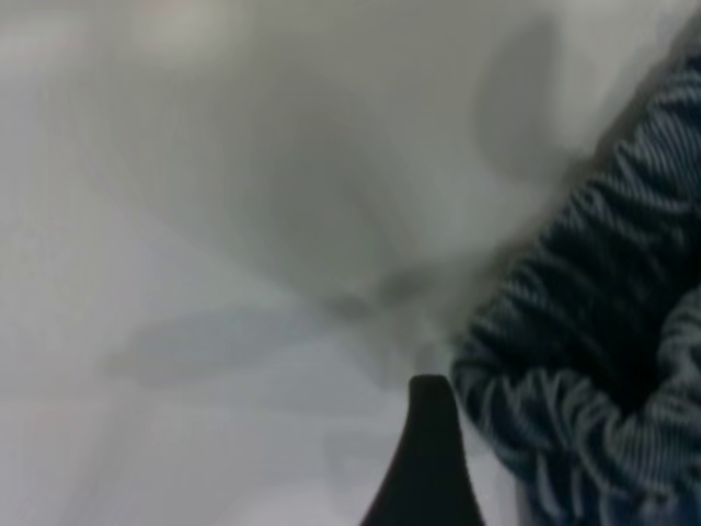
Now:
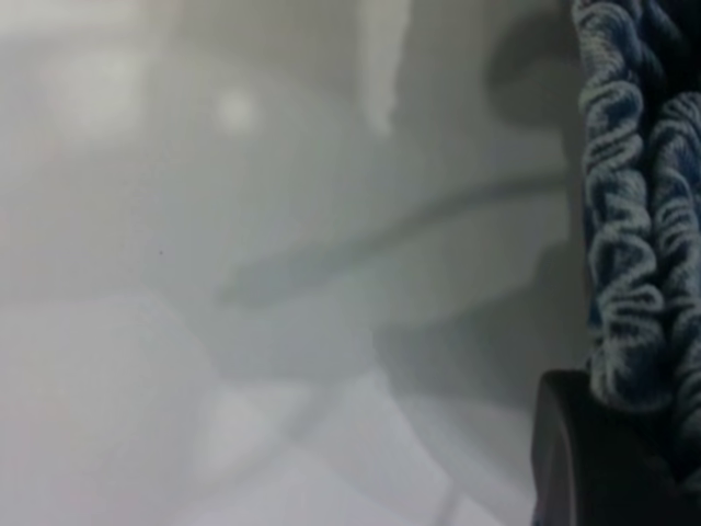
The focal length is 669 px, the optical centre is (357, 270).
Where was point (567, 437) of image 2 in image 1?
on the gripper
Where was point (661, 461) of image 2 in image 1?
on the gripper
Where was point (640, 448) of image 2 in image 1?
on the gripper
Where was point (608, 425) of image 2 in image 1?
on the gripper
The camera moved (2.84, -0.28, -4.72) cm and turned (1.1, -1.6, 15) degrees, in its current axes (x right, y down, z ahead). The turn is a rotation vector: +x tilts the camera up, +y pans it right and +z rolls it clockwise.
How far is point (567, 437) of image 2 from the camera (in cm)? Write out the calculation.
Match in image 1: it moves with the camera, so can't triangulate
Estimated depth ≈ 10.3 cm
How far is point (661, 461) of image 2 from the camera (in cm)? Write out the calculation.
Match in image 1: it moves with the camera, so can't triangulate
Estimated depth ≈ 9.9 cm
